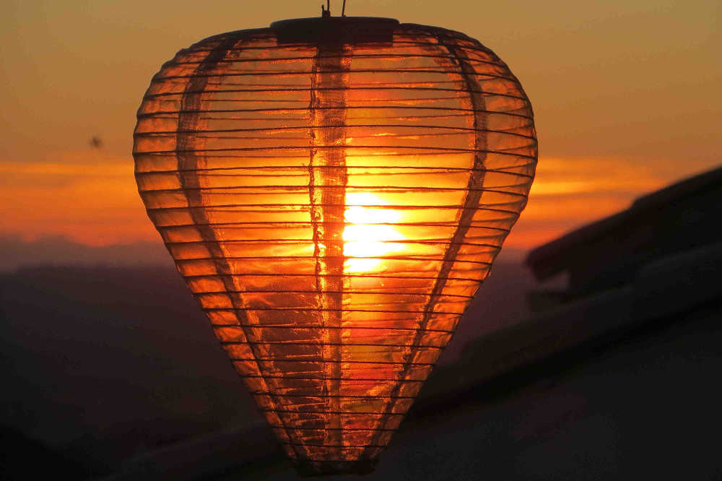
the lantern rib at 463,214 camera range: 1.10 m
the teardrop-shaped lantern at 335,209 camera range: 1.07 m
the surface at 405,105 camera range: 1.07 m
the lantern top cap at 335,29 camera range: 1.09 m
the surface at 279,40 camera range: 1.10 m
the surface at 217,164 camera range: 1.08 m
